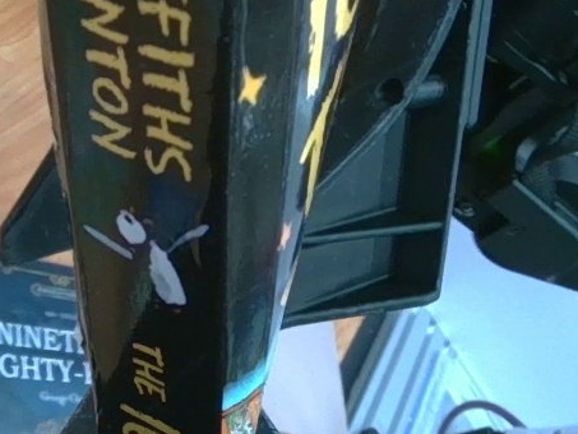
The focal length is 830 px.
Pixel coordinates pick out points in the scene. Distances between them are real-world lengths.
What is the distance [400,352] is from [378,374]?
5.8cm

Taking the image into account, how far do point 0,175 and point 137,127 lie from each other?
48.9 cm

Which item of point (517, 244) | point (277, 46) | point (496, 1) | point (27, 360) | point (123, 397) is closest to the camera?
point (277, 46)

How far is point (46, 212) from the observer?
272 millimetres

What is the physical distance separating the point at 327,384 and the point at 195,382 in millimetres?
632

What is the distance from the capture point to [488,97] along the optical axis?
34.3 cm

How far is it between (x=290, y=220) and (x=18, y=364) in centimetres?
41.0

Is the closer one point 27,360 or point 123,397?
point 123,397

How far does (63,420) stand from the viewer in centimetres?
45.4

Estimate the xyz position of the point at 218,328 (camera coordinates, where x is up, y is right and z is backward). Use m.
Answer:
(-0.011, -0.007, -0.078)

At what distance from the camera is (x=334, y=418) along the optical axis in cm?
69.0

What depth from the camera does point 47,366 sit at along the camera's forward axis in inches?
18.22

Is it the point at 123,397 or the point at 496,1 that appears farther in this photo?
the point at 496,1

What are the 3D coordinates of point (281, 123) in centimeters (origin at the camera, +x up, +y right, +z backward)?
(0.7, -0.1, -6.8)

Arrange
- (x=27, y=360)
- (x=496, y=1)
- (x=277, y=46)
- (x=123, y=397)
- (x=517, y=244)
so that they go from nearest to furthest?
(x=277, y=46)
(x=123, y=397)
(x=496, y=1)
(x=517, y=244)
(x=27, y=360)

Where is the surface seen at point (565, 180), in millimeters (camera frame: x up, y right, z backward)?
(13, 106, -341)

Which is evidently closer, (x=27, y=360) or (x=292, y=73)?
(x=292, y=73)

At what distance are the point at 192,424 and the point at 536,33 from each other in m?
0.255

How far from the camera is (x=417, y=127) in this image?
0.803ft

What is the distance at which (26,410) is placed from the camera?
1.442 ft

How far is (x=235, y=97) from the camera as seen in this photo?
0.212 ft

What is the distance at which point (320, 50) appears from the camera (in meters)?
0.072

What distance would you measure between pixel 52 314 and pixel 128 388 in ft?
1.366
